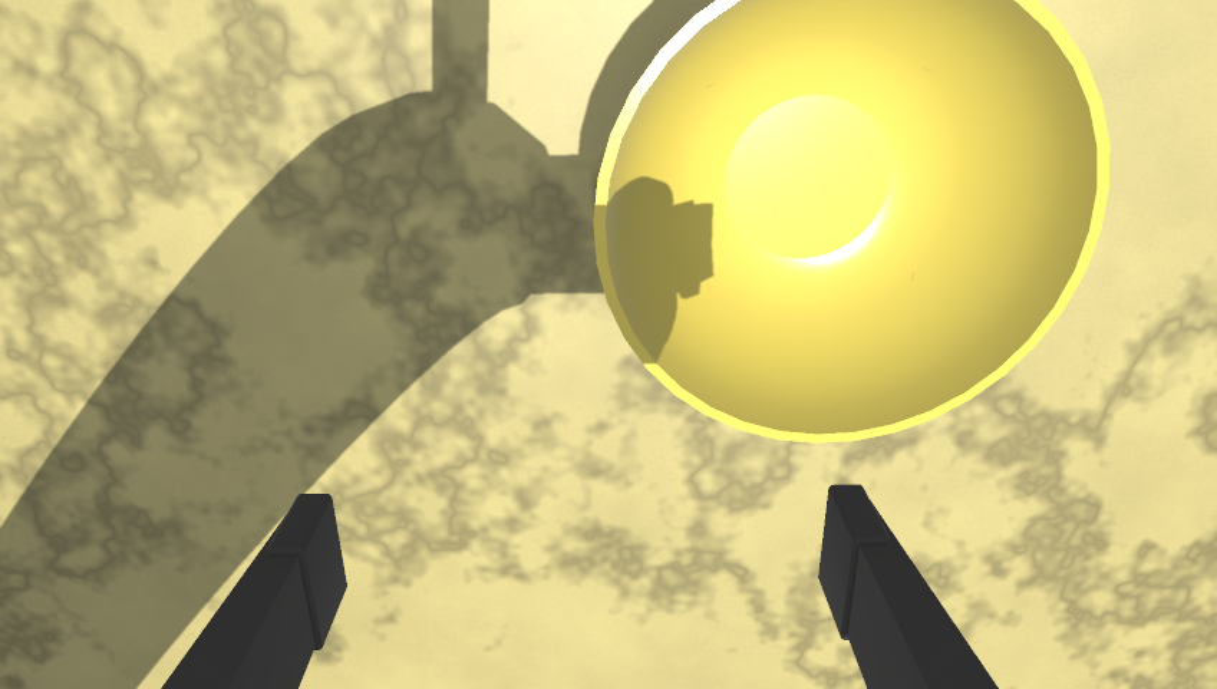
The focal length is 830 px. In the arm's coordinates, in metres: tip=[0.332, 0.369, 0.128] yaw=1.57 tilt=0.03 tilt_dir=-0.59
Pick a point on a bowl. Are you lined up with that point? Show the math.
Bowl: at (850, 207)
Going straight down, the gripper lands at: (596, 251)
Gap right in the picture ≈ 0.079 m
Gap up in the picture ≈ 0.015 m
Picture right, in the arm's axes = (cos(yaw), sin(yaw)) = (cos(1.57), sin(1.57)) = (0.001, 1.000)
Picture up, in the arm's axes = (-sin(yaw), cos(yaw)) = (-1.000, 0.001)
Move = gap right × picture right + gap up × picture up = 0.079 × (0.001, 1.000) + 0.015 × (-1.000, 0.001) = (-0.015, 0.079) m
Goal = tip + move = (0.332, 0.369) + (-0.015, 0.079) = (0.317, 0.448) m
Distance to move = √((-0.015)² + 0.079²) = 0.080 m
Lined up (within 0.02 m)? 0.080 ≥ 0.02, so no
